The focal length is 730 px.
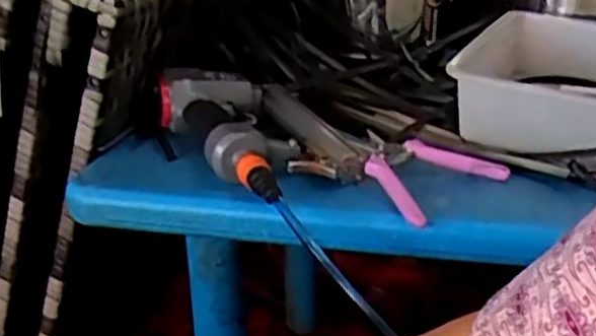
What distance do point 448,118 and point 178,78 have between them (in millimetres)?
303

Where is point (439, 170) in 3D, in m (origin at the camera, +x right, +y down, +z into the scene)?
(0.137, 0.002, 0.708)

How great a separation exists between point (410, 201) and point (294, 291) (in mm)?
703

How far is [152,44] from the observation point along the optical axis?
76.7 cm

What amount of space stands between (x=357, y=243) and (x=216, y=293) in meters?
0.190

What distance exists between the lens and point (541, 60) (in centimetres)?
91.8

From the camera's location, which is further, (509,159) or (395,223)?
(509,159)

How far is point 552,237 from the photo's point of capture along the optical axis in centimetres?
63.4

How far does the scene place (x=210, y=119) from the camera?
0.793 metres

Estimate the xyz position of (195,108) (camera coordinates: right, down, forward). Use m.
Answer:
(-0.108, -0.063, 0.775)

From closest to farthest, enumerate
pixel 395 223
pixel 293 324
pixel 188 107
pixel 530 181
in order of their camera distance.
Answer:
pixel 395 223, pixel 530 181, pixel 188 107, pixel 293 324

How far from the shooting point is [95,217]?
0.675 meters

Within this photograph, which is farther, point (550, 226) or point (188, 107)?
point (188, 107)

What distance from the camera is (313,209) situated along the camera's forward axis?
64.4 cm

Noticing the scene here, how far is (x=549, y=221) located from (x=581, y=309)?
1.232 ft

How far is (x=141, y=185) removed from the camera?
684 millimetres

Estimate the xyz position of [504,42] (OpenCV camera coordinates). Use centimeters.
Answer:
(25.6, -15.5, 91.0)

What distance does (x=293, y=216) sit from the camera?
642mm

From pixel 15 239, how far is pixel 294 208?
0.372m

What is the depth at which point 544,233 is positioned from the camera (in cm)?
63.3

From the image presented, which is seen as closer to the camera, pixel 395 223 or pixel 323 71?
pixel 395 223

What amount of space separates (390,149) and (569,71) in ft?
1.125

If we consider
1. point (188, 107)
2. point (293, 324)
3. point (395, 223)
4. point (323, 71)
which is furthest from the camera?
point (293, 324)
